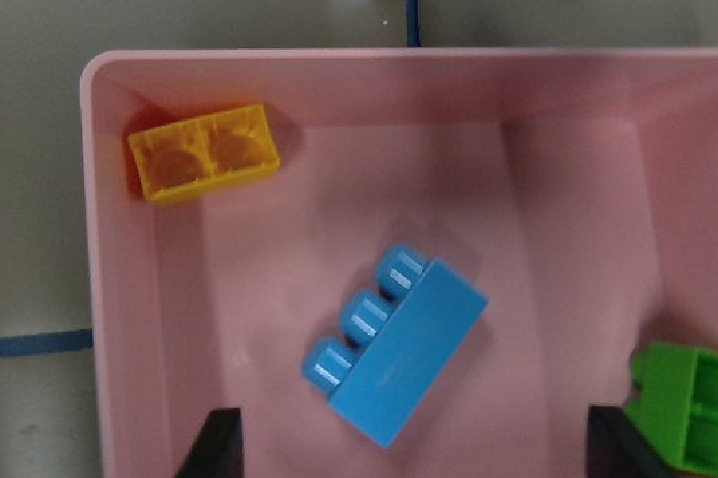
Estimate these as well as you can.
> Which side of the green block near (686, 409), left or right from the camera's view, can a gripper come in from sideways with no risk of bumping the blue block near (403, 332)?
Right.
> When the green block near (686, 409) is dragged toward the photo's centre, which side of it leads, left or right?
Left.
